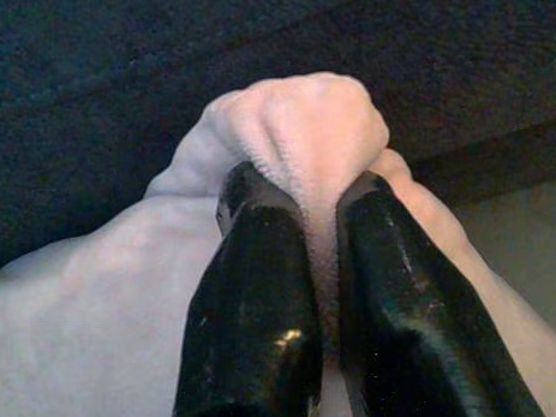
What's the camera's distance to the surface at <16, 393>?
145 millimeters.

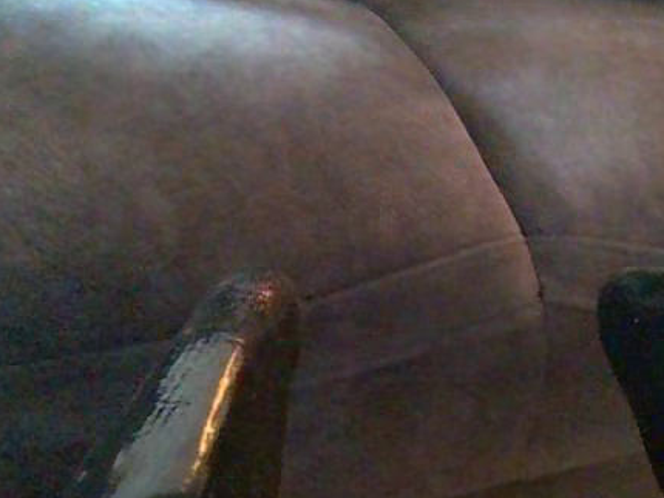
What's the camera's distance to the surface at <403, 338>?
281 millimeters.

